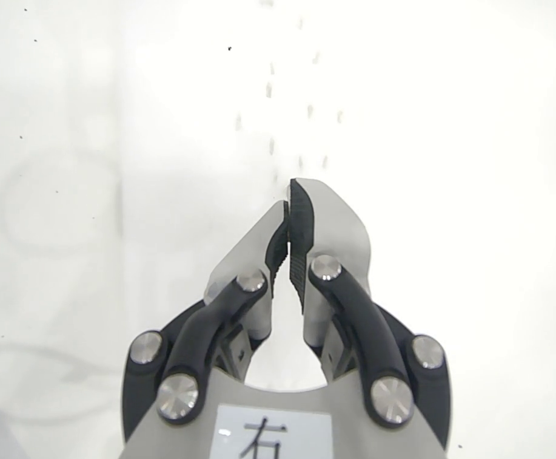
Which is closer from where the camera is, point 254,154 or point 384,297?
point 254,154

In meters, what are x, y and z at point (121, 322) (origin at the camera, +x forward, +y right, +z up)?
(0.170, -0.091, -0.054)

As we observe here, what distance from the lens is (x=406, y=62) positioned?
0.16m

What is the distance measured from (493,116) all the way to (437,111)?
41 millimetres

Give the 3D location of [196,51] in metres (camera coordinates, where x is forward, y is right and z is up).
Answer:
(0.146, -0.044, 0.097)

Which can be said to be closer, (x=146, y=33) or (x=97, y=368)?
(x=146, y=33)

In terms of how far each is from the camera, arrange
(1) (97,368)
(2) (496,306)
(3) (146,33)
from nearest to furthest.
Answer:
(3) (146,33), (1) (97,368), (2) (496,306)

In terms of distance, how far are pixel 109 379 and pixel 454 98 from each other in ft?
0.90

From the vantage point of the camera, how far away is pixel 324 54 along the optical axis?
154 mm

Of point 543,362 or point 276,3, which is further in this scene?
point 543,362

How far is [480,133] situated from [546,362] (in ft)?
0.62

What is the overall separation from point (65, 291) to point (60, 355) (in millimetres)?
41

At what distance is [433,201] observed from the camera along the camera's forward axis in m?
0.18

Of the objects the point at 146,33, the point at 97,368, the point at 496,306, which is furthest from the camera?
the point at 496,306

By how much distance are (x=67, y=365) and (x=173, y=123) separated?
15.8 centimetres

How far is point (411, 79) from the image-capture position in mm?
163

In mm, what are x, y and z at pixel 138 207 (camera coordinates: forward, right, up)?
(159, -77, 12)

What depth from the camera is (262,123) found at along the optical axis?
0.518ft

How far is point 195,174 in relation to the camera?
0.16 metres

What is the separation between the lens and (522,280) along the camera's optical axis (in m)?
0.20

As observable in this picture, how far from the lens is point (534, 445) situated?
0.776 feet

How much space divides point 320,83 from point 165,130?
0.09 m

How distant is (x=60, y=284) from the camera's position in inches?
6.39
